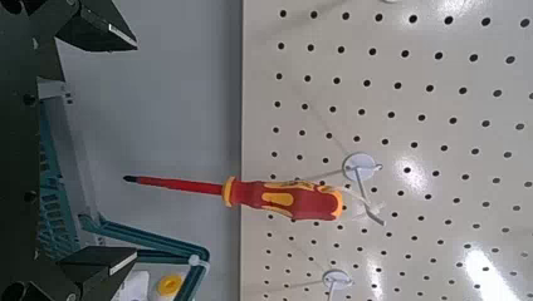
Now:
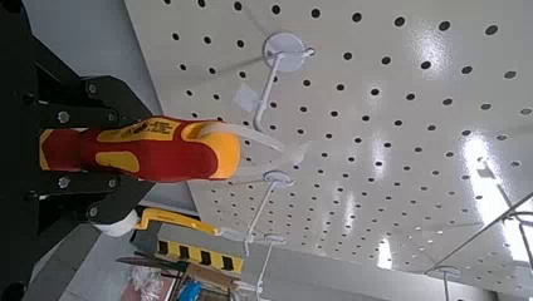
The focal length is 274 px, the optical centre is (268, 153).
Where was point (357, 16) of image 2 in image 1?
[414, 144]
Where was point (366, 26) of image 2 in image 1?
[421, 151]
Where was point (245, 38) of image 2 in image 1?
[330, 156]
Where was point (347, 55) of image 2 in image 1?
[407, 169]
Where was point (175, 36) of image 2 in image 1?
[274, 154]
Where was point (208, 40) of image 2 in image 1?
[300, 157]
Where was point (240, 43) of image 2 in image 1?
[325, 160]
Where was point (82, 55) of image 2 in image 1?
[176, 166]
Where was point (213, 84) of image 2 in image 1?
hidden
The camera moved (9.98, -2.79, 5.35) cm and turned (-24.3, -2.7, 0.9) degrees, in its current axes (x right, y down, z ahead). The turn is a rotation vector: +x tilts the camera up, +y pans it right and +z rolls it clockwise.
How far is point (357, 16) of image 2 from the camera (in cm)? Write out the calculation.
In image 1: (414, 144)
Lens distortion: small
With the camera's turn undone = (414, 144) rotated by (24.3, 2.7, -0.9) degrees = (449, 13)
Parallax in x = 449 - 357 = 92 px
Pixels from centre = 449 - 268 = 181 px
Depth = (focal length * move right - pixels from centre * move ahead) / parallax = (274 * 9.98 - 181 * 5.35) / 92 = (2734.52 - 968.35) / 92 = 1766.17 / 92 = 19.2 cm
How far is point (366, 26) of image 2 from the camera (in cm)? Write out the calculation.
In image 1: (421, 151)
Lens distortion: small
With the camera's turn undone = (421, 151) rotated by (24.3, 2.7, -0.9) degrees = (455, 22)
Parallax in x = 455 - 366 = 89 px
Pixels from centre = 455 - 268 = 187 px
Depth = (focal length * move right - pixels from centre * move ahead) / parallax = (274 * 9.98 - 187 * 5.35) / 89 = (2734.52 - 1000.45) / 89 = 1734.07 / 89 = 19.5 cm
